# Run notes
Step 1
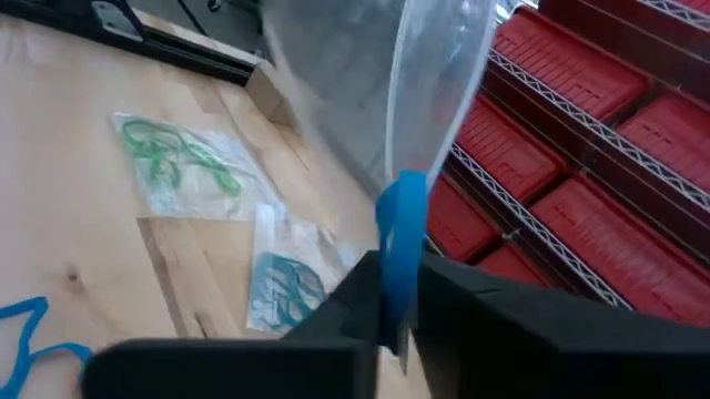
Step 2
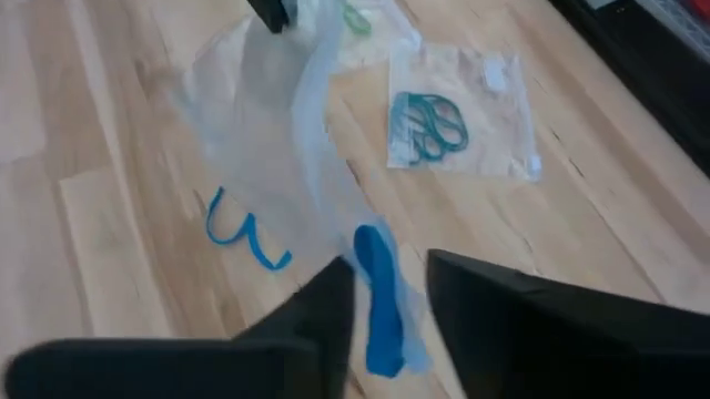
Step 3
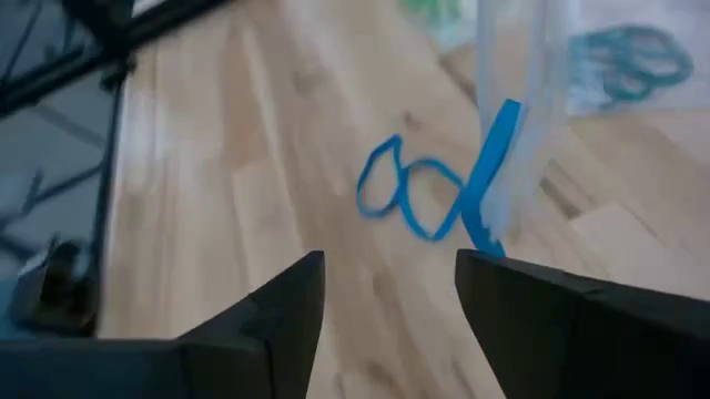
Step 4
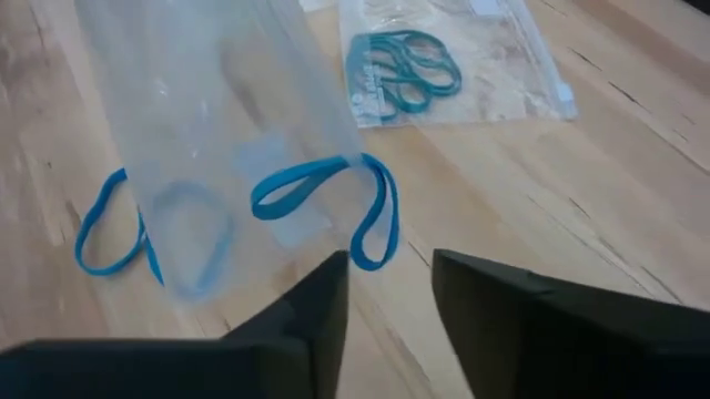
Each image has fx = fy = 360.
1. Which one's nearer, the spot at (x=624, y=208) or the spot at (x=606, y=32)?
the spot at (x=624, y=208)
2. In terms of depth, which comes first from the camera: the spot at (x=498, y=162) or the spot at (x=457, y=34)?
the spot at (x=498, y=162)
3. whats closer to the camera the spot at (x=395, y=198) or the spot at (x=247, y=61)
the spot at (x=395, y=198)
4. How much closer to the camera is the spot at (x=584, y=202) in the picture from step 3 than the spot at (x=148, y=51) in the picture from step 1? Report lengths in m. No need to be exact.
0.29 meters
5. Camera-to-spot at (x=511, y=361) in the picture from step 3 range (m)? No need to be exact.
0.07 meters
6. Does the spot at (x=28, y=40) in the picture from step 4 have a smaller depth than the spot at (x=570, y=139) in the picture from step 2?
yes
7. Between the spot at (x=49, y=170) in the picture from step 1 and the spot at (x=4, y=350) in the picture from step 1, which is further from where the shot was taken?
the spot at (x=49, y=170) in the picture from step 1
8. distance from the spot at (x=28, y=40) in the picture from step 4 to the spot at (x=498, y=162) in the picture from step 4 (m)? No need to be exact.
0.36 meters
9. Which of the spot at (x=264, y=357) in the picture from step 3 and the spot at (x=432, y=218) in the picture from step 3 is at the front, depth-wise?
the spot at (x=264, y=357) in the picture from step 3
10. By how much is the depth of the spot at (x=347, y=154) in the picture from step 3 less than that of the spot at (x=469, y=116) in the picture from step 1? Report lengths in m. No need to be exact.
1.10 meters
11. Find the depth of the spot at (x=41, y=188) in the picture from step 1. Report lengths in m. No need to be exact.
0.27 meters
